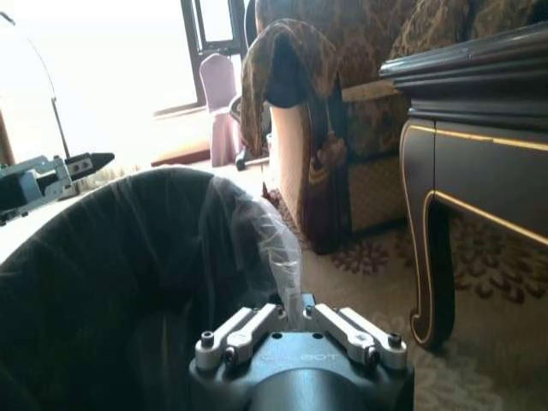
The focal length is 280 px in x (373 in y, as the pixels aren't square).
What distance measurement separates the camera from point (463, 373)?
60.3cm

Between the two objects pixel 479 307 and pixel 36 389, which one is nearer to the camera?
pixel 36 389

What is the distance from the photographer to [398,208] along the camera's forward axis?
110.6 cm

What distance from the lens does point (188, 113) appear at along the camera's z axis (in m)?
3.316

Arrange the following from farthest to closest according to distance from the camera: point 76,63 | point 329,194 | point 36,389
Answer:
point 76,63 → point 329,194 → point 36,389

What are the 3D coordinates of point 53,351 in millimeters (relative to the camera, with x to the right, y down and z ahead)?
(-155, 73, 192)

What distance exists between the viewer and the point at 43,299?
0.623 feet

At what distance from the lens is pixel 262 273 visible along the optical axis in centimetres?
21.3

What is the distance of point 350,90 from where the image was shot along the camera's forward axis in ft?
3.329

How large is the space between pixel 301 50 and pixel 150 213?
0.790 meters

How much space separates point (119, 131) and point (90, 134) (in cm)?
30.8

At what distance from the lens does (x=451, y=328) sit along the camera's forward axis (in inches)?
24.68

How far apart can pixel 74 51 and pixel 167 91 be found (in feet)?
3.119

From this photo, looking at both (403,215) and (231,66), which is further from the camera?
(231,66)

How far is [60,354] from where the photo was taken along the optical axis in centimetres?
19.5

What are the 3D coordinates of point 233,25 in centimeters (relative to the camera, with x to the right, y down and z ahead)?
(-52.0, -165.0, 329.4)

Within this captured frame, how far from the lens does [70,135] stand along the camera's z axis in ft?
10.075

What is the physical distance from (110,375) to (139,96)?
3.623m

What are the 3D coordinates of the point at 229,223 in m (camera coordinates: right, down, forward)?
(-0.038, 0.007, 0.223)

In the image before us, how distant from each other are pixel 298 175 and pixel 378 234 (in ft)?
1.271

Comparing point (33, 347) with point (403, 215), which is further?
point (403, 215)

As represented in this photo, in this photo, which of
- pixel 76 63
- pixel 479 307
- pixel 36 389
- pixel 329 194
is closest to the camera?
pixel 36 389

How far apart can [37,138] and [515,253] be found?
4.067m
